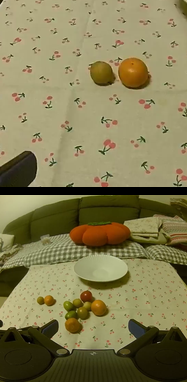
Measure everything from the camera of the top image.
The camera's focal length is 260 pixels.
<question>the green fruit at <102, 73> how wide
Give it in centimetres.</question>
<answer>2.6 centimetres</answer>
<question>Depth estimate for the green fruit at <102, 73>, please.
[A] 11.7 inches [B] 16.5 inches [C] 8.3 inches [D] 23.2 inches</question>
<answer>A</answer>
